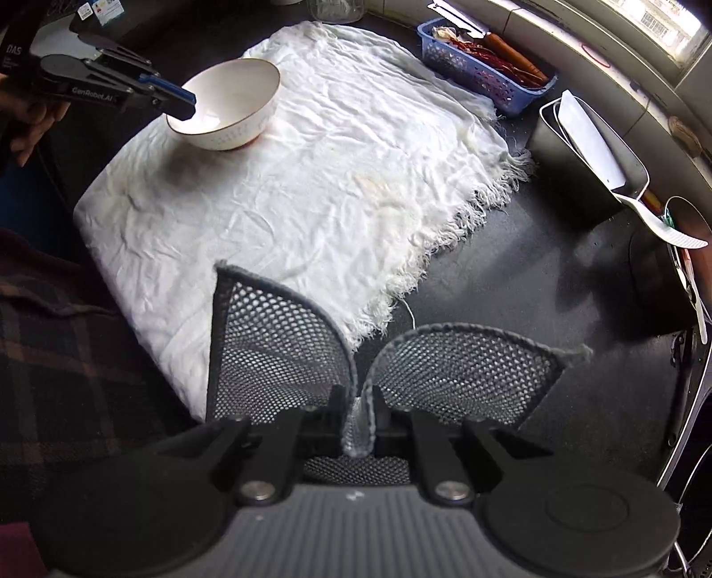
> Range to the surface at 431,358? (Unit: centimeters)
10.7 cm
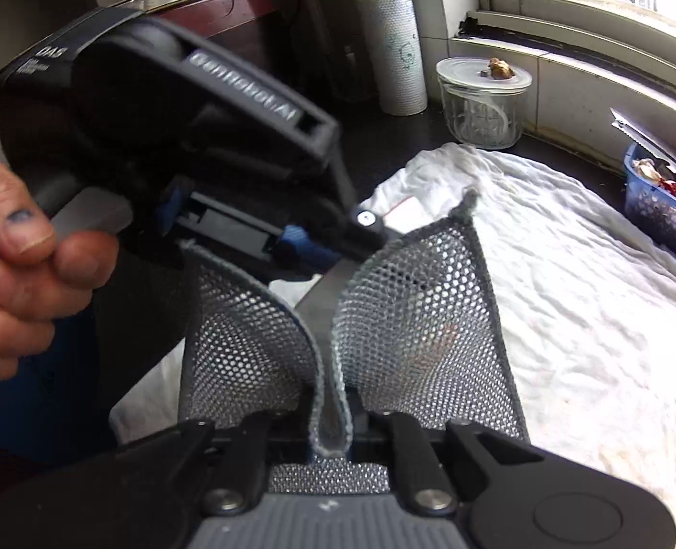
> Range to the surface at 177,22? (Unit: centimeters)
31.0 cm
